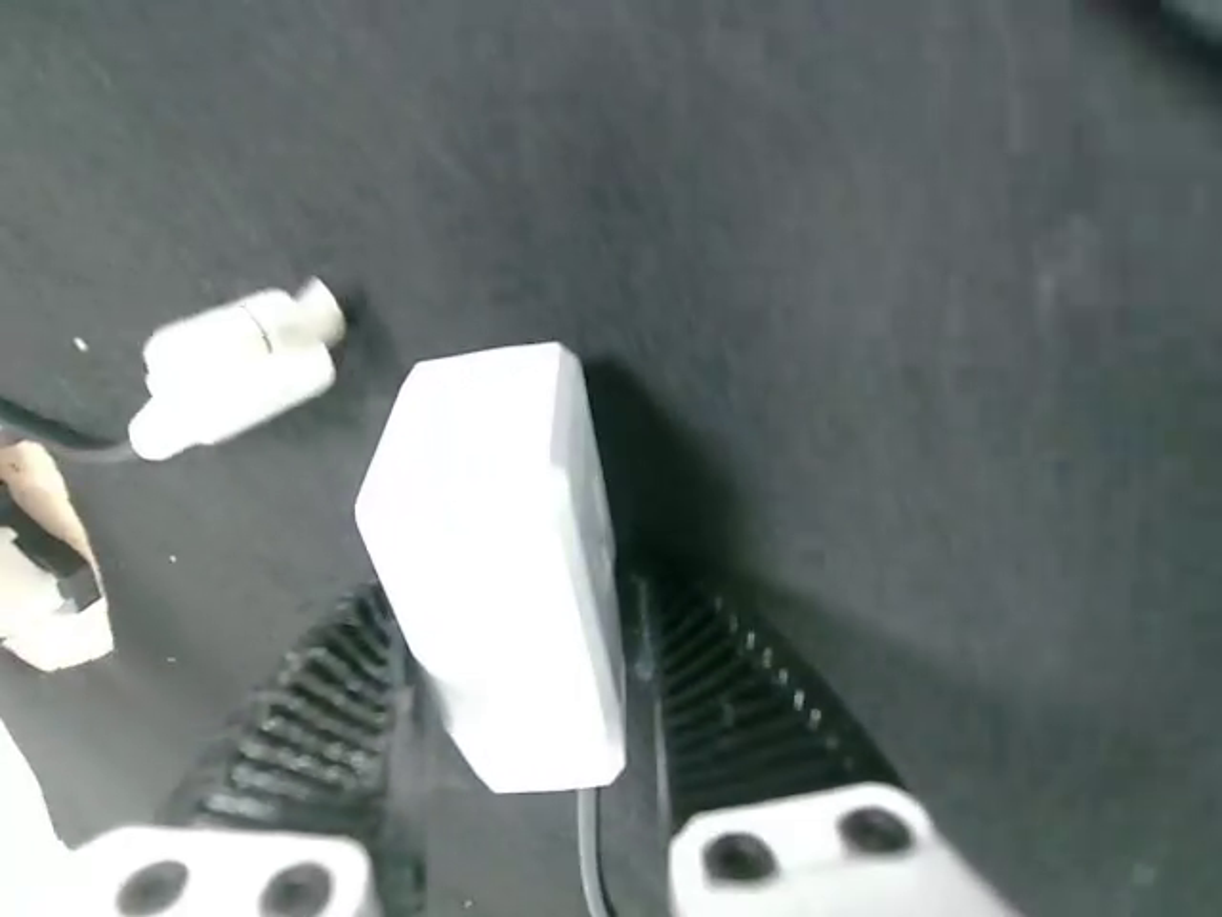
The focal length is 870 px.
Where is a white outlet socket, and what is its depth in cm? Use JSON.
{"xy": [501, 556], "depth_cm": 9.4}
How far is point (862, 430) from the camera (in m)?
0.100
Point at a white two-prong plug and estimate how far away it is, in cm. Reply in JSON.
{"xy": [237, 360], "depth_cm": 12.8}
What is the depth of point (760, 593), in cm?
12.1
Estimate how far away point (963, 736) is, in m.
0.119
